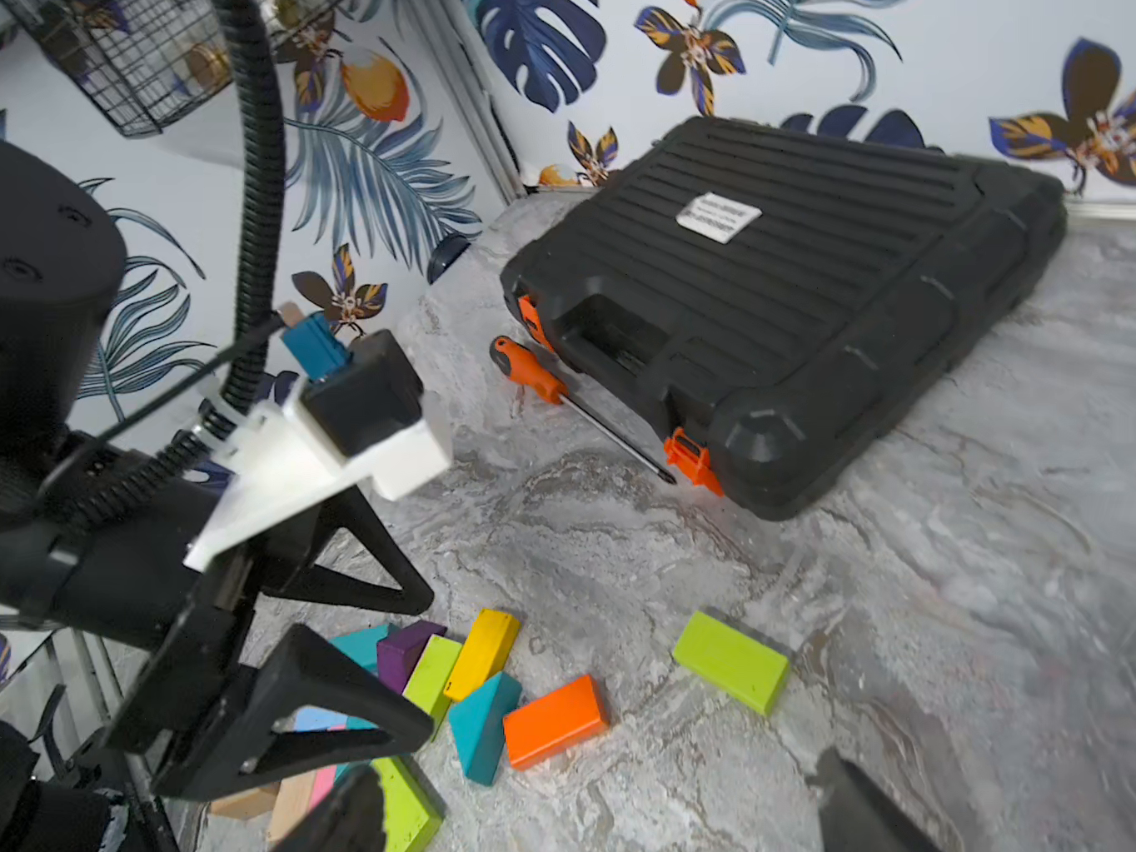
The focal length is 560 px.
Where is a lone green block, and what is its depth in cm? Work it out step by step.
Location: (730, 661)
Edge pixels: (684, 629), (783, 688)
Size in pixels = √((783 - 684)² + (688 - 629)²) = 115 px
Real size ≈ 6.2 cm
Depth = focal length × real size / size in pixels = 560 × 6.2 / 115 = 30.2 cm
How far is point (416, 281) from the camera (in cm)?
79.2
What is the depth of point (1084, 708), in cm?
26.0
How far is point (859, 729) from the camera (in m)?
0.287
